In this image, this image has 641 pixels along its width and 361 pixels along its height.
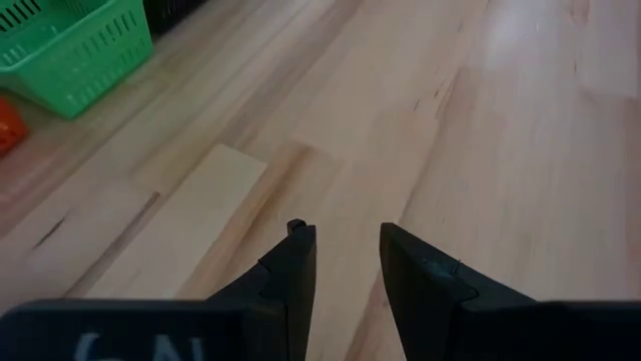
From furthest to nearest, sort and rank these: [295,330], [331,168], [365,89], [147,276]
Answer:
[365,89] > [331,168] > [147,276] > [295,330]

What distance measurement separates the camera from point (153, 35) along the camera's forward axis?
0.281 meters

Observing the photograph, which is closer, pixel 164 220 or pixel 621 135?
pixel 164 220

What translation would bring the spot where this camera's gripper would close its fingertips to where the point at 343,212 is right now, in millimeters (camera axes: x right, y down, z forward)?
(2, -2, 88)

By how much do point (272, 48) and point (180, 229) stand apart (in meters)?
0.172

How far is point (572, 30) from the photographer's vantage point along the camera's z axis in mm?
314

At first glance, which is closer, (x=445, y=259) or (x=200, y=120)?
(x=445, y=259)

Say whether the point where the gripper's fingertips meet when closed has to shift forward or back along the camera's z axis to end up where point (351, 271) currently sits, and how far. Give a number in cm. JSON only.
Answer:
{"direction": "forward", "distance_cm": 6.9}

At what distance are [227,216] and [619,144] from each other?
0.283 meters

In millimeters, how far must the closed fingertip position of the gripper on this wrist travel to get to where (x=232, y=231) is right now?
100

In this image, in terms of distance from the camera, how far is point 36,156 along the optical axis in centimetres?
20.7

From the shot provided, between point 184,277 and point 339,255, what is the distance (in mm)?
84

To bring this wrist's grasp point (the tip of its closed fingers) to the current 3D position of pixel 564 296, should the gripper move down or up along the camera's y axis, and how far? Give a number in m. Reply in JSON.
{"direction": "down", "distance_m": 0.043}

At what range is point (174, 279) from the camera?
6.78 inches

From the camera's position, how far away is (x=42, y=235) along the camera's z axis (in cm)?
18.1

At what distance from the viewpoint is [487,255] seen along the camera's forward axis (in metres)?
0.187

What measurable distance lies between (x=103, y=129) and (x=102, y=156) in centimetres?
2.4

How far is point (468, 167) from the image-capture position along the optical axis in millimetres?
220

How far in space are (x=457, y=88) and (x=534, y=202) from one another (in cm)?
10.8

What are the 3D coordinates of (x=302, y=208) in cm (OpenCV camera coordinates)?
(-1.2, 1.4, 19.8)

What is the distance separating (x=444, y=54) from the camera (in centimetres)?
28.5

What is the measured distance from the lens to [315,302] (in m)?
0.169

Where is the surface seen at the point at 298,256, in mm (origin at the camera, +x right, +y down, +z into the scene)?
(-6, 17, 78)

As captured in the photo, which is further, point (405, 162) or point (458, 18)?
point (458, 18)

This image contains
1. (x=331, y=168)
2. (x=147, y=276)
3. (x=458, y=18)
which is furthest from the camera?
(x=458, y=18)

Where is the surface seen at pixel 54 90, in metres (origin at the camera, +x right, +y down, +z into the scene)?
(-0.181, -0.063, 0.217)

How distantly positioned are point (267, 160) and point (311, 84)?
80 millimetres
